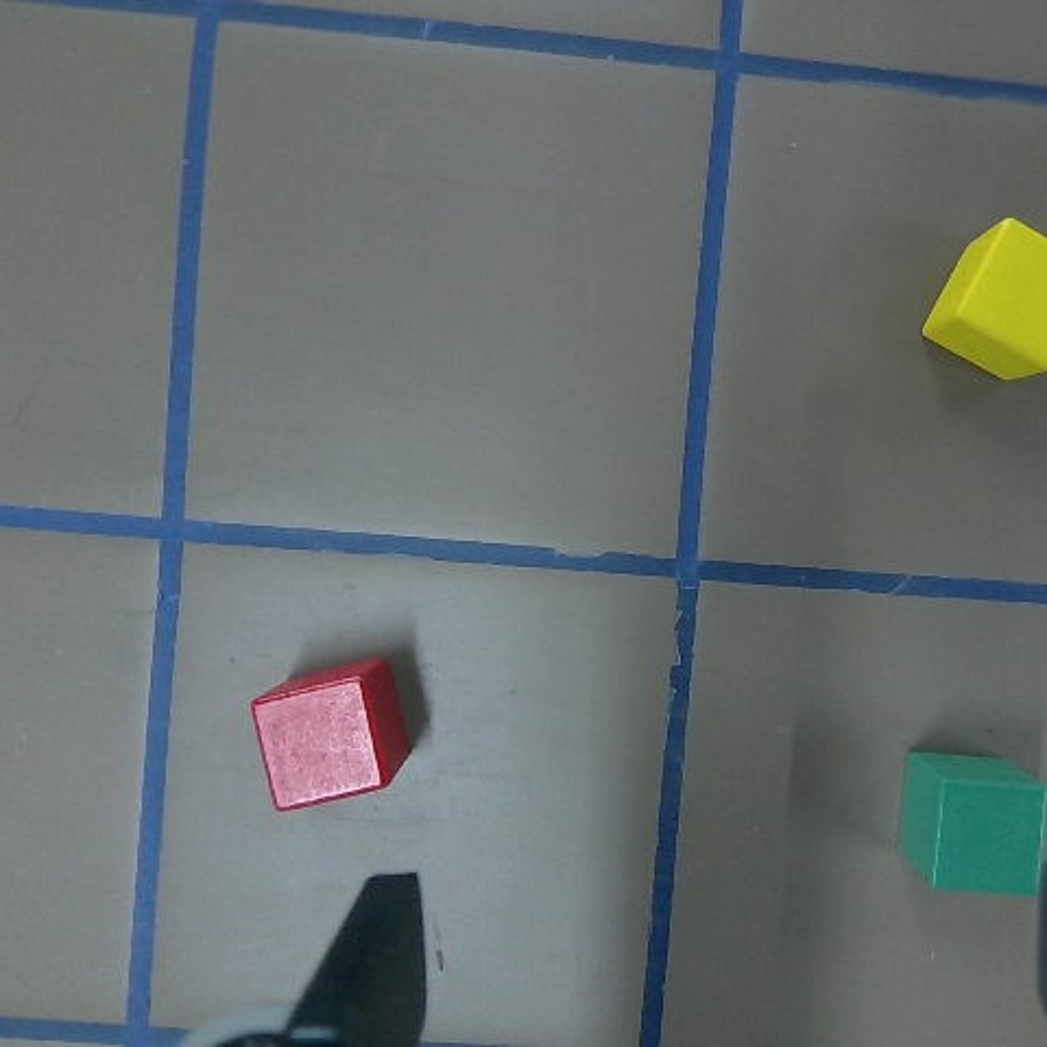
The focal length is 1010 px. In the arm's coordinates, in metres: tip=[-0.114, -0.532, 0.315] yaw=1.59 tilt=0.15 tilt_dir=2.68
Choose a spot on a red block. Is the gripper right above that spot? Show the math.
Red block: pixel (330, 729)
Going straight down, the gripper lands at: (632, 659)
Offset right in the image ≈ -0.130 m
Offset up in the image ≈ -0.020 m
Image right, in the arm's axes = (cos(yaw), sin(yaw)) = (cos(1.59), sin(1.59)) = (-0.019, 1.000)
Image up, in the arm's axes = (-sin(yaw), cos(yaw)) = (-1.000, -0.019)
Move = offset right × image right + offset up × image up = -0.130 × (-0.019, 1.000) + (-0.020) × (-1.000, -0.019) = (0.022, -0.130) m
New position = tip + move = (-0.114, -0.532) + (0.022, -0.130) = (-0.092, -0.662) m
Distance to move = √(0.022² + (-0.130)²) = 0.132 m
Lined up (within 0.02 m)? 0.132 ≥ 0.02, so no
